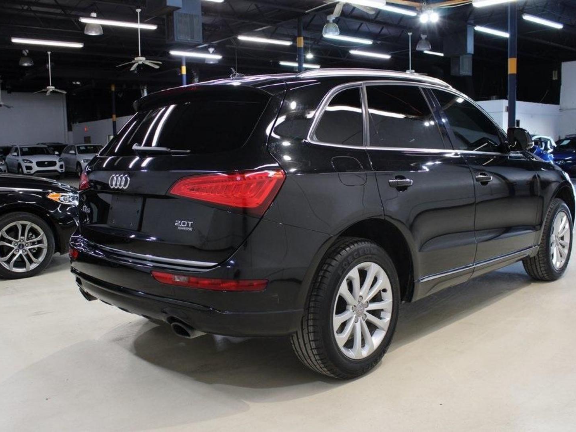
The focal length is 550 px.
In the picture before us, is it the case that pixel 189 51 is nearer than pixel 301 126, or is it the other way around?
pixel 301 126

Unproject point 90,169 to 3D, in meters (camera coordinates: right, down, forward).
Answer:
(-1.11, -0.26, 3.07)

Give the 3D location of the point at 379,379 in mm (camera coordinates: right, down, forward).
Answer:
(471, 843, 2815)

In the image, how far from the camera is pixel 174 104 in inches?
117

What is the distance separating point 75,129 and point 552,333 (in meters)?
36.4

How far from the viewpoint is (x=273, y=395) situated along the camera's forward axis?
2660 millimetres

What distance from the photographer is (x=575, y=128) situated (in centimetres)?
2545

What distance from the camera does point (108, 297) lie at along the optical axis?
2760 mm

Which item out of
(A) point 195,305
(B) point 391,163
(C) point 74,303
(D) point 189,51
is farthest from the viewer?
(D) point 189,51

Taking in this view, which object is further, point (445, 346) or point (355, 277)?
point (445, 346)

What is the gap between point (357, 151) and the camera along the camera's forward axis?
109 inches

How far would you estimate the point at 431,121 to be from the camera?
338 centimetres

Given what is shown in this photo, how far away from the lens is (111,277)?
8.84 feet

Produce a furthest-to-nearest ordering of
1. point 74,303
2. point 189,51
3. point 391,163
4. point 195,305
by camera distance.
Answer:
point 189,51 > point 74,303 > point 391,163 > point 195,305

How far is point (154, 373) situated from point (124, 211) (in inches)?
35.9

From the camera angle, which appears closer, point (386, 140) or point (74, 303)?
point (386, 140)

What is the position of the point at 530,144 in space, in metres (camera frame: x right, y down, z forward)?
(1.78, -0.52, 4.01)

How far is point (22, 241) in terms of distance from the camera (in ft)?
16.9

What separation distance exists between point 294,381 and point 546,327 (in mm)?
1793

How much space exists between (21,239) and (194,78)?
2399 centimetres

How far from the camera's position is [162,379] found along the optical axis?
9.38ft

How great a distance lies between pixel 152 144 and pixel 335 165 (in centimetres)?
99

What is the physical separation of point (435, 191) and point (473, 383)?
106 cm
